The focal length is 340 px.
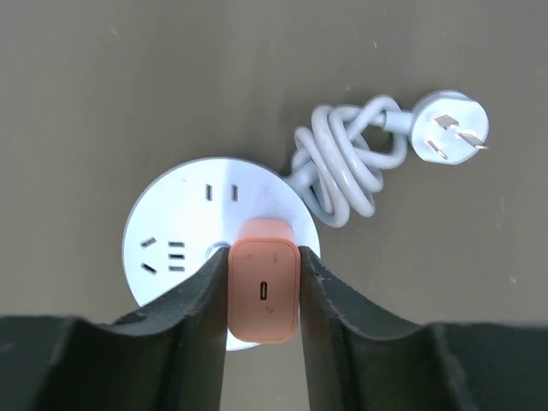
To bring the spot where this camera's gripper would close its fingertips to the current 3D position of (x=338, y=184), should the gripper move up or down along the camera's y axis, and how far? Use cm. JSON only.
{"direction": "up", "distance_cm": 3.1}

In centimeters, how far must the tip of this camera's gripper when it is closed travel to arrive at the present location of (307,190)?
4.3

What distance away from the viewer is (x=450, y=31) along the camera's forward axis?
186 millimetres

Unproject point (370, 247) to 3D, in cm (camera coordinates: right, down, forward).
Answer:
(5.7, 2.3, 19.9)

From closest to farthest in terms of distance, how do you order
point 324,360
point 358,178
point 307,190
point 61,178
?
point 324,360 < point 358,178 < point 307,190 < point 61,178

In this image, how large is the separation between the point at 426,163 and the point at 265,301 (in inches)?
5.10

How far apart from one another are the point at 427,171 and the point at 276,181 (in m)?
0.093

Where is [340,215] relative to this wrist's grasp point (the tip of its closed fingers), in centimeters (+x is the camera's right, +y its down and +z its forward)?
(3.5, -1.7, 1.1)

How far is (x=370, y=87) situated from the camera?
0.190 m

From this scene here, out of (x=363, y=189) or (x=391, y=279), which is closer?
(x=363, y=189)

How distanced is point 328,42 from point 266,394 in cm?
21.4

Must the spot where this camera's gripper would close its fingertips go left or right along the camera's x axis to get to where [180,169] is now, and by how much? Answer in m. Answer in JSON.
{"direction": "left", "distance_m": 0.042}

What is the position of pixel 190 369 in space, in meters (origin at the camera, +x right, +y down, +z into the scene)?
(-0.017, 0.032, 0.066)

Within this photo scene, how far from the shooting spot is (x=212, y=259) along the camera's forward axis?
0.409 ft

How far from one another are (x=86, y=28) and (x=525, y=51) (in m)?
0.248

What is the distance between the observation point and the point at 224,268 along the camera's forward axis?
119 mm

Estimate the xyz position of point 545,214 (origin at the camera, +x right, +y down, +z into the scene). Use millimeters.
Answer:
(161, 4, 196)

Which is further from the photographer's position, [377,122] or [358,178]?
[377,122]

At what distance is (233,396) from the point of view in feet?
0.687

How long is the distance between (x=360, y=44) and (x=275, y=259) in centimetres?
13.6

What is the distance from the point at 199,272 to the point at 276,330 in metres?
0.041

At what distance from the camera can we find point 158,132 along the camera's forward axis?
19.3cm

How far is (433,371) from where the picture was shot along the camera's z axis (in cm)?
3.3

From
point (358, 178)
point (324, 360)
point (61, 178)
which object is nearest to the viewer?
point (324, 360)

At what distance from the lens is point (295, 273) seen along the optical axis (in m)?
0.126

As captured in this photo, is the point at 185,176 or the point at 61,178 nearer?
the point at 185,176

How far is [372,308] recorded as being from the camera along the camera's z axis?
8.4 centimetres
